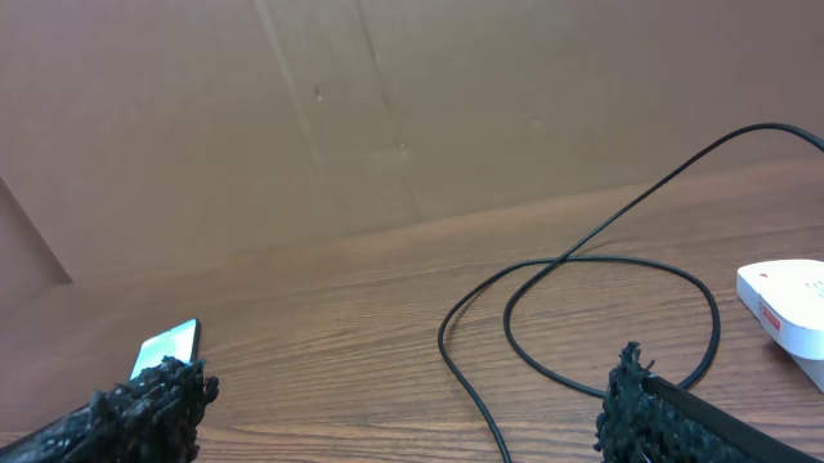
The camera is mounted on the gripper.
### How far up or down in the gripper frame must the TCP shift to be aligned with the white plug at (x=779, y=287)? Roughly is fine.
You'd move 0.09 m down.

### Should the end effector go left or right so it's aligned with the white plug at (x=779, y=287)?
The answer is right.

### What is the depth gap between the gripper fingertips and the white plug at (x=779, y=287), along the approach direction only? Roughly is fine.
Around 0.18 m to go.

